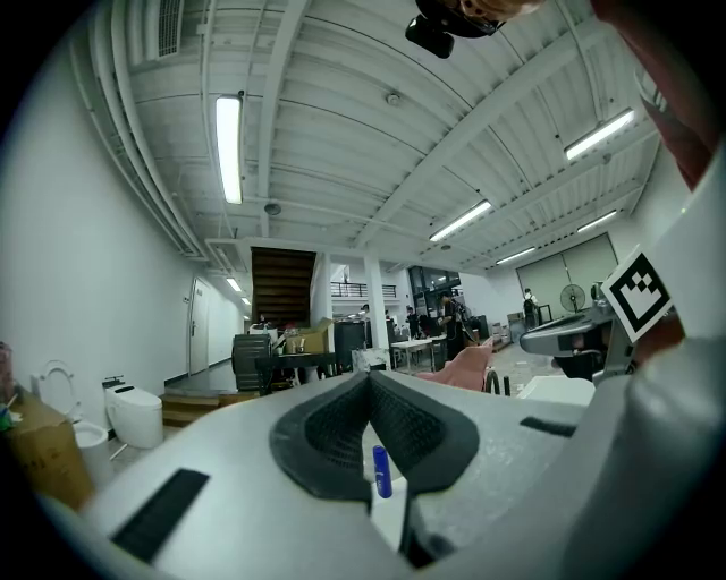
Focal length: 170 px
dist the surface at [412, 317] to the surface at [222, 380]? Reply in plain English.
Looks like 18.9ft.
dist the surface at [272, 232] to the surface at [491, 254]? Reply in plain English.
Looks like 19.6ft.
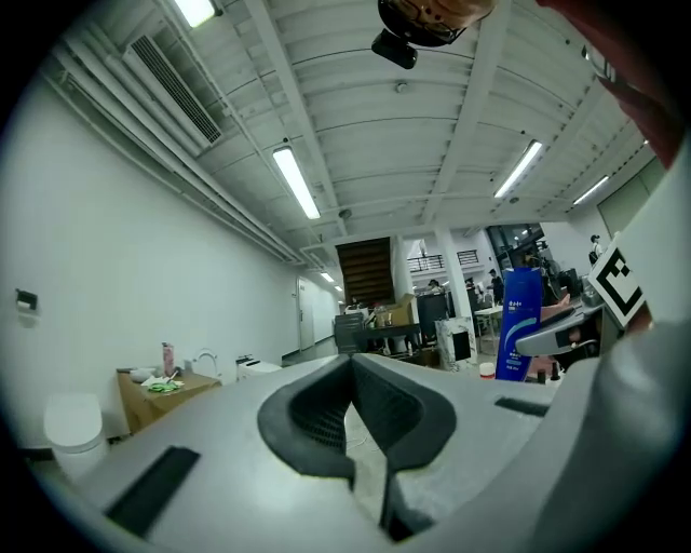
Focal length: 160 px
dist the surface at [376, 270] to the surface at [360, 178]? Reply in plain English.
Looks like 8.9ft.
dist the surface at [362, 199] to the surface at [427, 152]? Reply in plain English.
Looks like 4.1ft.
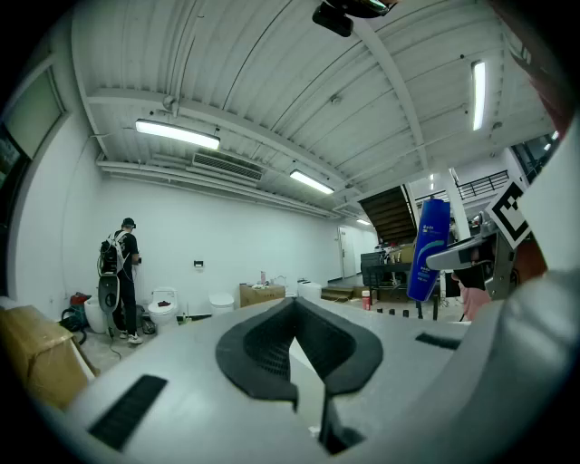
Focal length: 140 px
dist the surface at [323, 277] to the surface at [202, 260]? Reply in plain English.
Looks like 11.3ft.
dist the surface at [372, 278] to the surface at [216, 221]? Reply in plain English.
Looks like 13.0ft.
